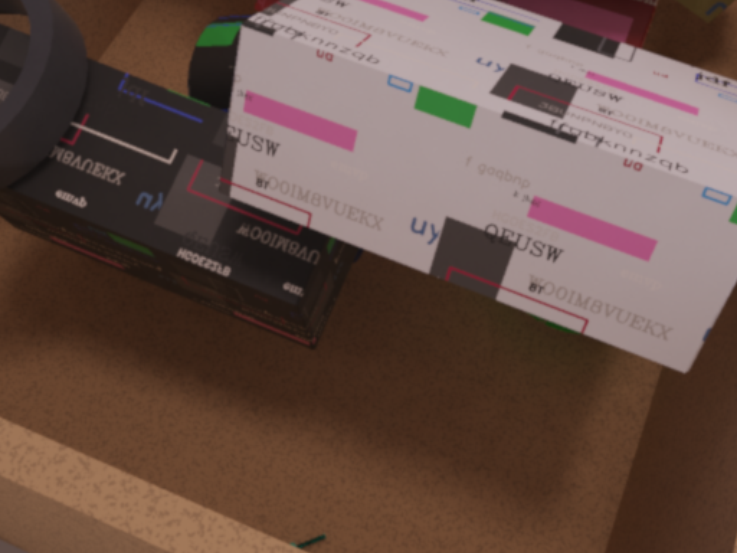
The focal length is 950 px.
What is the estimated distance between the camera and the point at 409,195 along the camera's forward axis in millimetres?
292

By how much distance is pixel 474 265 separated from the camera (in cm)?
29.7

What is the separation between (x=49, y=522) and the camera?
291 millimetres

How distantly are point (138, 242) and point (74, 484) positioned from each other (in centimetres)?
13.9

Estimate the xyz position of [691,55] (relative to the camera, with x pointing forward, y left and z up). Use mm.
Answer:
(591, -201, 137)

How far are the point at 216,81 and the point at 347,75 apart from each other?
6.40 inches

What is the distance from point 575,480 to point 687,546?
180 mm

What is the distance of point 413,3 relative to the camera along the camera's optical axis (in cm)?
33.0

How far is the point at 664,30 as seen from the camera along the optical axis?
1.972ft

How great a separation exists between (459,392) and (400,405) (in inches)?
1.22

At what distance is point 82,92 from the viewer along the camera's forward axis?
36.9cm

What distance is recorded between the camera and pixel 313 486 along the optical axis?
46.2cm

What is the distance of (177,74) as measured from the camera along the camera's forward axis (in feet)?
1.920

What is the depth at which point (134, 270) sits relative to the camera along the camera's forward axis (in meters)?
0.441

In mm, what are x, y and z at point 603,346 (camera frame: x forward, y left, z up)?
(497, -123, -37)

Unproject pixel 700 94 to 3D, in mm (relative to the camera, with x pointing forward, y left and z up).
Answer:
(317, -111, 61)

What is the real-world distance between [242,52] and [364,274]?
0.242 m

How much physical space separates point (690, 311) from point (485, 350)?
0.222 meters
